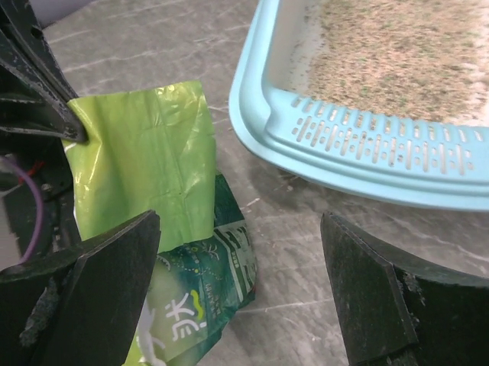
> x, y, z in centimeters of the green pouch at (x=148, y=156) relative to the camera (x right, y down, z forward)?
(-7.4, -1.8, 22.0)
